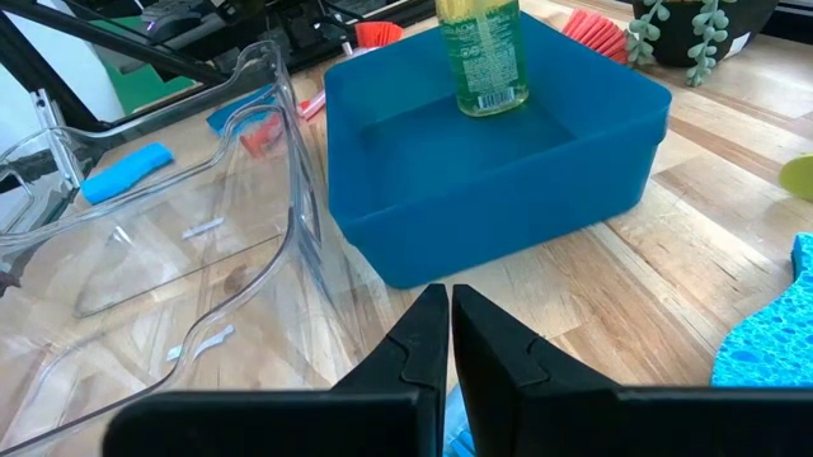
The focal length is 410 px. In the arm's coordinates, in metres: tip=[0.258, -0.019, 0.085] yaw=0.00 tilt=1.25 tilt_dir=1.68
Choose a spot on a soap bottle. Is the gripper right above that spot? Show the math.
Soap bottle: at (480, 32)
Spot straight below the gripper: (515, 447)
Offset right in the picture ~ 0.039 m, after correcting for the viewing angle (in raw pixels, the point is left of the landing spot)
Offset up in the picture ~ 0.277 m
Picture right, in the arm's axes = (cos(yaw), sin(yaw)) = (cos(0.00), sin(0.00)) = (1.000, 0.000)
Picture up, in the arm's axes = (-sin(yaw), cos(yaw)) = (0.000, 1.000)
Move = offset right * picture right + offset up * picture up = 0.039 * (1.000, 0.000) + 0.277 * (0.000, 1.000) = (0.039, 0.277) m
Goal = tip + move = (0.258, -0.019) + (0.039, 0.277) = (0.297, 0.258) m
Length of the move = sqrt(0.039**2 + 0.277**2) = 0.280 m
Lined up (within 0.02 m)? 0.280 >= 0.02, so no
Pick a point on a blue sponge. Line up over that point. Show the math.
Blue sponge: at (766, 351)
Spot straight below the gripper: (515, 447)
Offset right in the picture ~ 0.105 m
Offset up in the picture ~ 0.021 m
Picture right, in the arm's axes = (cos(yaw), sin(yaw)) = (cos(0.00), sin(0.00)) = (1.000, 0.000)
Picture up, in the arm's axes = (-sin(yaw), cos(yaw)) = (0.000, 1.000)
Move = offset right * picture right + offset up * picture up = 0.105 * (1.000, 0.000) + 0.021 * (0.000, 1.000) = (0.105, 0.021) m
Goal = tip + move = (0.258, -0.019) + (0.105, 0.021) = (0.363, 0.002) m
Length of the move = sqrt(0.105**2 + 0.021**2) = 0.107 m
Lined up already (within 0.02 m)? 0.107 >= 0.02, so no
